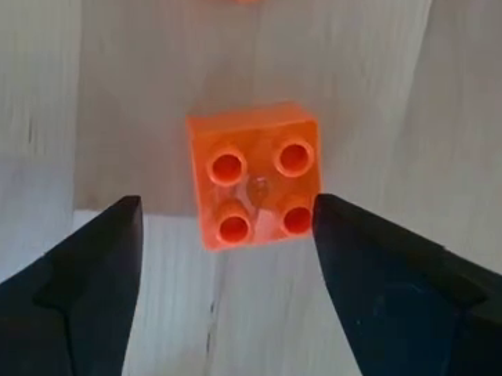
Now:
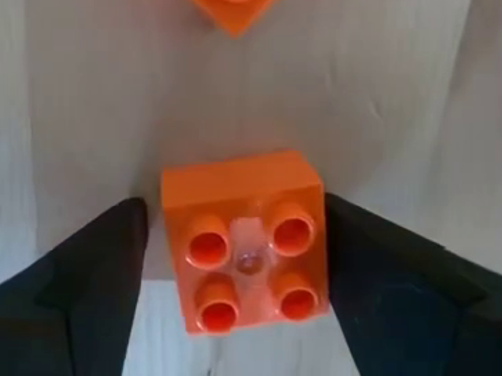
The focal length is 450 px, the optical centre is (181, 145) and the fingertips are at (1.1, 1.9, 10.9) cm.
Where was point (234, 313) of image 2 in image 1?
[246, 226]
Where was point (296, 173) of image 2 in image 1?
[297, 112]
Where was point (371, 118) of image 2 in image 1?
[357, 81]
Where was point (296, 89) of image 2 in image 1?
[298, 52]
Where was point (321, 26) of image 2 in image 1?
[319, 2]
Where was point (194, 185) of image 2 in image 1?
[216, 120]
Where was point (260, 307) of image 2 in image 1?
[267, 223]
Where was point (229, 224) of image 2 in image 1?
[244, 151]
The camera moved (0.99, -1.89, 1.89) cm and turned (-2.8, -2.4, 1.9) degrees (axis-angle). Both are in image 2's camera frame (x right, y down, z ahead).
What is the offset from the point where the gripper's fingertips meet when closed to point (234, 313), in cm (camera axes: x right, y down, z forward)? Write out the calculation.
In image 1: (246, 226)
Lens distortion: small
With the camera's turn undone = (246, 226) rotated by (2.8, 2.4, -1.9) degrees = (267, 201)
Parallax in y = 201 - 313 = -112 px
Pixels from centre = 201 - 145 = 56 px
Depth = (focal length * move down - pixels from centre * move ahead) / parallax = (450 * (-1.89) - 56 * 1.89) / (-112) = (-850.5 - 105.84) / (-112) = -956.34 / (-112) = 8.5 cm
Right of the camera = (x - centre x) * depth / focal length = (234 - 181) * 8.5 / 450 = 1.0 cm
Down from the camera = (y - centre y) * depth / focal length = (313 - 145) * 8.5 / 450 = 3.2 cm
From the fingertips = (right, down, depth) - fingertips = (1.0, 3.2, 8.5) - (1.1, 1.9, 10.9) = (-0.1, 1.3, -2.4) cm
Between the fingers? maybe
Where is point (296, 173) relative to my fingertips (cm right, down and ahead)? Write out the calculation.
In image 1: (297, 112)
Lens distortion: small
With the camera's turn undone = (297, 112) rotated by (2.8, 2.4, -1.9) degrees = (316, 85)
Parallax in y = 85 - 173 = -88 px
Pixels from centre = 85 - 145 = -60 px
Depth = (focal length * move down - pixels from centre * move ahead) / parallax = (450 * (-1.89) - (-60) * 1.89) / (-88) = (-850.5 - (-113.4)) / (-88) = -737.1 / (-88) = 8.4 cm
Right of the camera = (x - centre x) * depth / focal length = (296 - 181) * 8.4 / 450 = 2.1 cm
Down from the camera = (y - centre y) * depth / focal length = (173 - 145) * 8.4 / 450 = 0.5 cm
From the fingertips = (right, down, depth) - fingertips = (2.1, 0.5, 8.4) - (1.1, 1.9, 10.9) = (1.0, -1.4, -2.5) cm
Between the fingers? no
